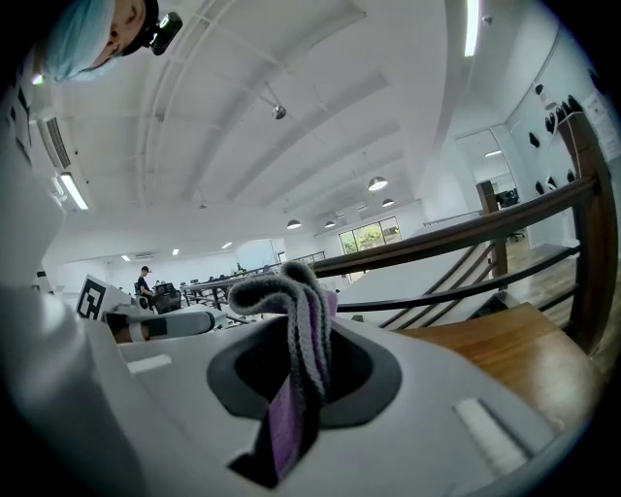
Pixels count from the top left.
<question>Which of these is closer to the viewer: the cloth at (296, 330) or the point at (326, 143)? Answer in a sentence.</question>
<answer>Between the cloth at (296, 330) and the point at (326, 143), the one closer to the camera is the cloth at (296, 330).</answer>
<question>Estimate the distance between the camera and the point at (227, 189). Round it. Answer in a sentence.</question>
<answer>The z-distance from the camera to the point at (227, 189) is 458 centimeters.</answer>
<question>Seen from the camera, which is farther off, the point at (273, 139) or the point at (383, 154)? Answer in a sentence.</question>
<answer>From the camera's viewpoint, the farther of the point at (273, 139) and the point at (383, 154) is the point at (383, 154).</answer>
<question>What's the camera depth reading for the point at (319, 226)? Round it. Answer in a sentence.</question>
<answer>Looking through the camera, the point at (319, 226) is about 656 centimeters away.</answer>
<question>Between the point at (212, 224) and the point at (337, 263), which is nearer the lens? Answer in a sentence.</question>
<answer>Weighing the point at (337, 263) against the point at (212, 224) for camera distance, the nearer is the point at (337, 263).</answer>
<question>how far the point at (383, 154) from the point at (319, 226)
Round it. Answer in a sentence.</question>
<answer>Measured in 3D, the distance from the point at (383, 154) to the point at (319, 226) is 380 centimeters.</answer>
<question>Tell me how far it is between the point at (273, 139) and the cloth at (296, 330). Round it. Answer in a sentence.</question>
<answer>The distance from the point at (273, 139) to the cloth at (296, 330) is 423 centimeters.</answer>
